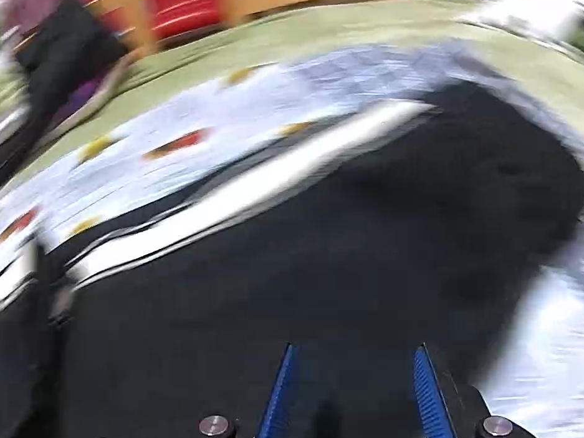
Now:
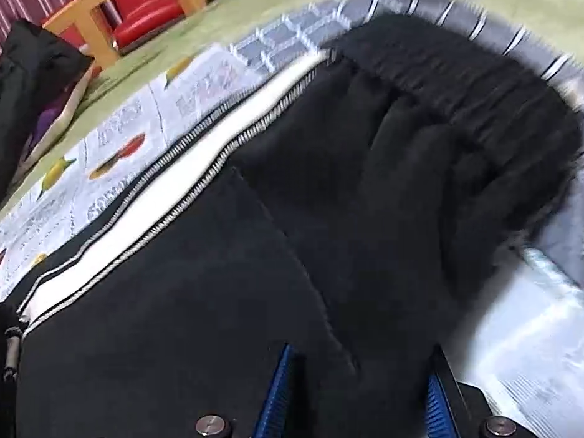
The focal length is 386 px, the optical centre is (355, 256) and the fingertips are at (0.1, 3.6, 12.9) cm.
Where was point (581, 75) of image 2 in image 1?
out of view
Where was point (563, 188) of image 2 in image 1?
[569, 228]
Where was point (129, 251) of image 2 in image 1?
[211, 228]
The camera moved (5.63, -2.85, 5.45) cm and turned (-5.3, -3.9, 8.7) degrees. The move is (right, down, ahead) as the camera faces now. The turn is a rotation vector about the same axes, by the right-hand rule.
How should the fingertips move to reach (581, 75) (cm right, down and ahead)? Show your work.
Same point in image 1: out of view, so can't triangulate
Estimated depth ≈ 17.3 cm
Right of the camera ≈ 12.8 cm
Down from the camera ≈ -10.2 cm
From the fingertips = (right, down, depth) - fingertips = (12.8, -10.2, 17.3) - (0.1, 3.6, 12.9) = (12.7, -13.8, 4.4) cm
Would the fingertips close on that exact spot? no
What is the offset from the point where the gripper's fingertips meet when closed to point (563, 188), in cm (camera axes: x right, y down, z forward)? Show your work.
Same point in image 1: (569, 228)
Lens distortion: too large to triangulate
Estimated depth ≈ 13.9 cm
Right of the camera ≈ 8.4 cm
Down from the camera ≈ -2.8 cm
From the fingertips = (right, down, depth) - fingertips = (8.4, -2.8, 13.9) - (0.1, 3.6, 12.9) = (8.3, -6.4, 1.0) cm
Would the fingertips close on that exact spot? no
